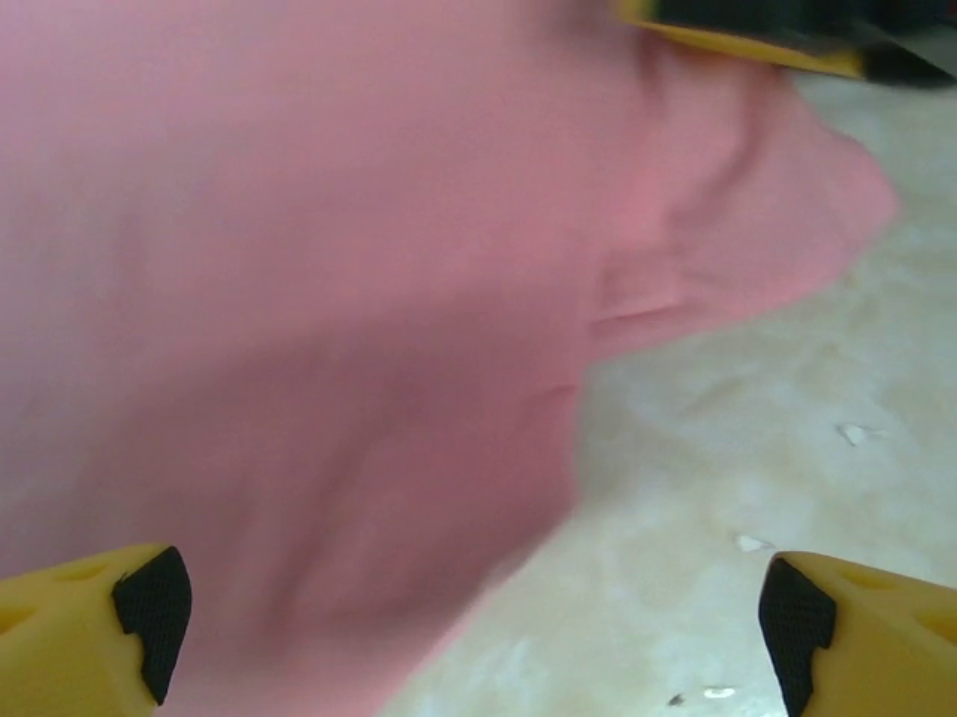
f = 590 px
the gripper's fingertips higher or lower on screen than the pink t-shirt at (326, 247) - lower
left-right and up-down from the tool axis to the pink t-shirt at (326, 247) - left 4.8cm; up 2.2cm
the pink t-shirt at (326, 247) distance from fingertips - 13.0cm
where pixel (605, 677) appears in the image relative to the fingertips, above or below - below
